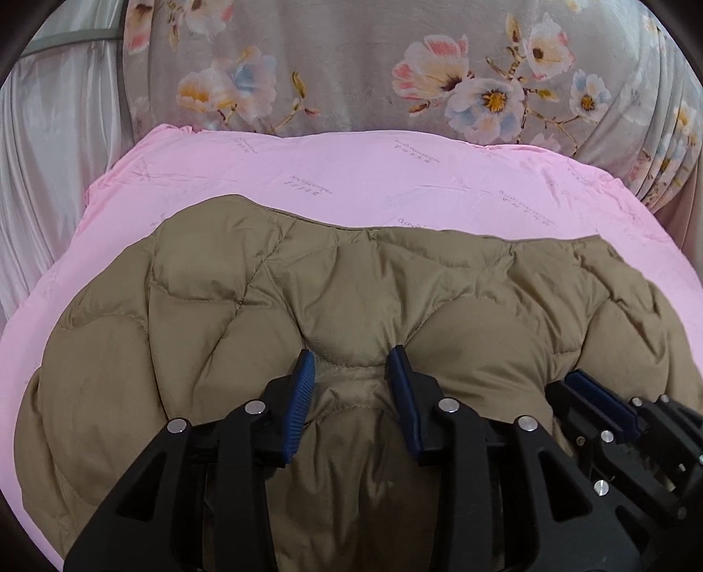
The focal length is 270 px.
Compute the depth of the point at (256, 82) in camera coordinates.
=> 460mm
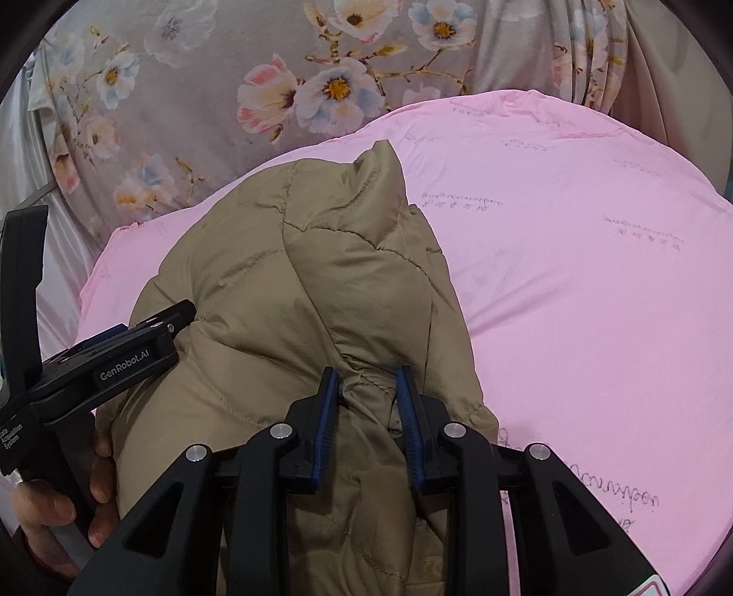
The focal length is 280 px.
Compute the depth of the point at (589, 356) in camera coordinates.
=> 122mm
